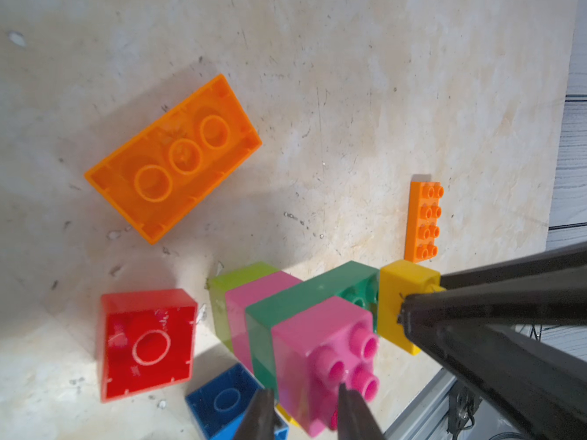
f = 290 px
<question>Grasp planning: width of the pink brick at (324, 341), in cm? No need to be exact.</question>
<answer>3</answer>
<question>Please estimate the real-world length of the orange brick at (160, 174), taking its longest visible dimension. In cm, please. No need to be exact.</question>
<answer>6</answer>
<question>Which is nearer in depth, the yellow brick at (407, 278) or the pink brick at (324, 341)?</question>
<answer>pink brick</answer>
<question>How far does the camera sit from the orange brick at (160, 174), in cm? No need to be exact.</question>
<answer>11</answer>
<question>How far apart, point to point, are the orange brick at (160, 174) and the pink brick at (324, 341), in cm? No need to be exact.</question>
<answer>8</answer>
